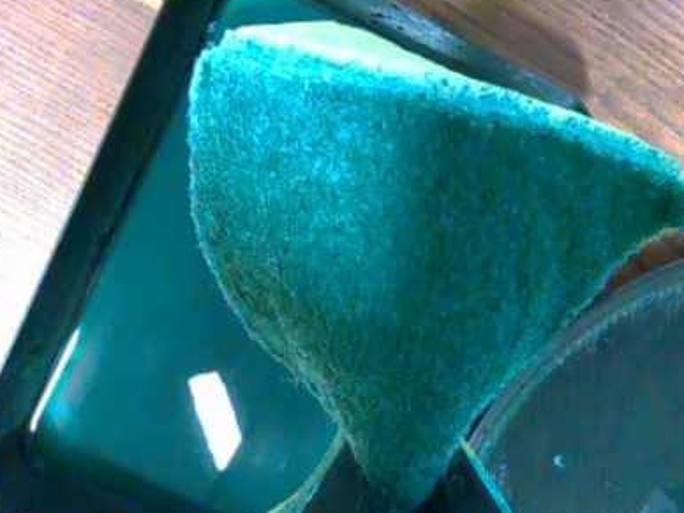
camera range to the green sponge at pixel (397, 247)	6.8 centimetres
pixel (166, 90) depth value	26.7 centimetres
